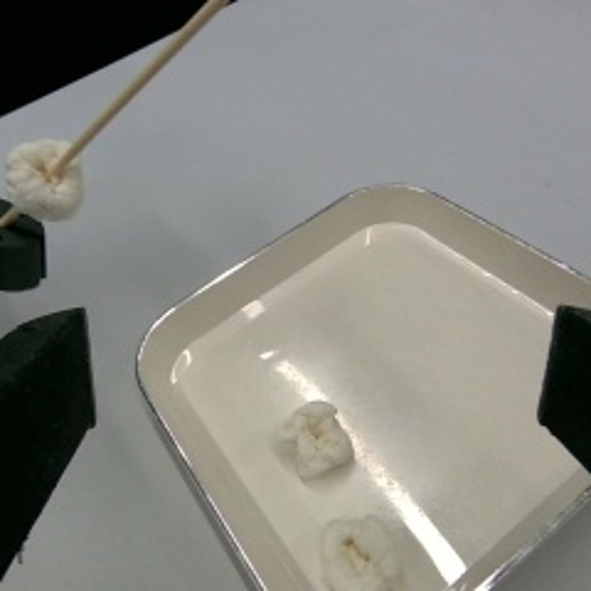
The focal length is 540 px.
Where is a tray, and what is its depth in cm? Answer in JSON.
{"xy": [382, 316], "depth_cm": 22.0}
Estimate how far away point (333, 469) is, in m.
0.181
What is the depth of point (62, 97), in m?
0.452
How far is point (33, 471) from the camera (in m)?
0.075
